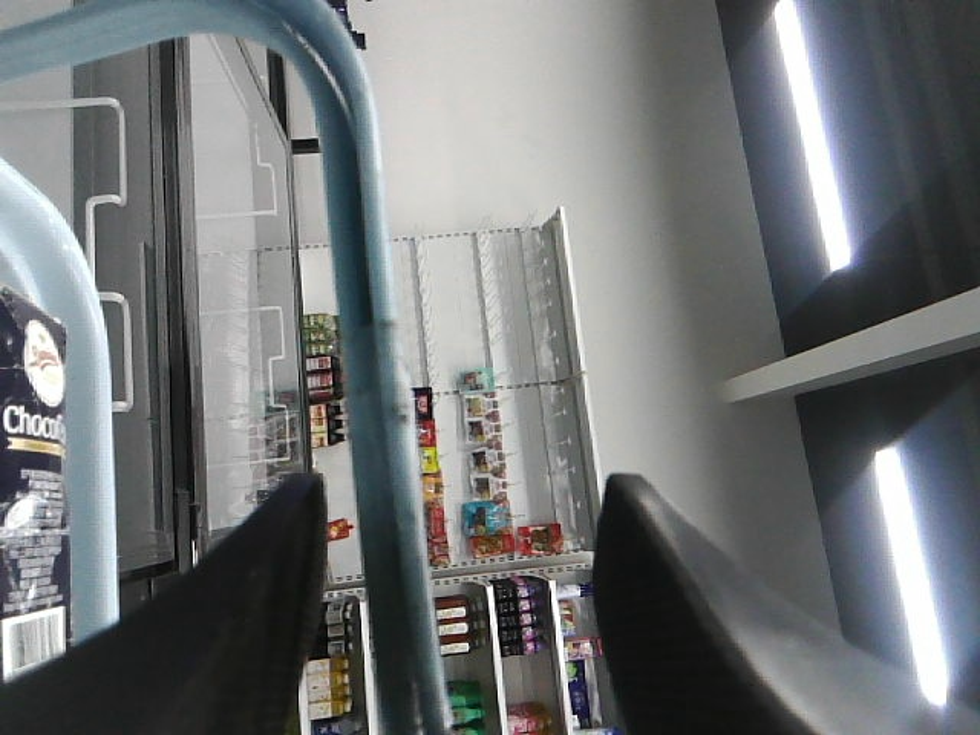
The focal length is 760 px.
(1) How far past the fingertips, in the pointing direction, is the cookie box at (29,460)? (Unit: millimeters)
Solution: 63
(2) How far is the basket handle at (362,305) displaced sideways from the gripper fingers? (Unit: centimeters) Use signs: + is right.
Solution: -1.6
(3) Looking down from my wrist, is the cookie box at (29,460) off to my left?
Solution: Yep
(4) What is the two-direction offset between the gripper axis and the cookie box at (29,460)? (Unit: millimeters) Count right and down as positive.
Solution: -107, 25
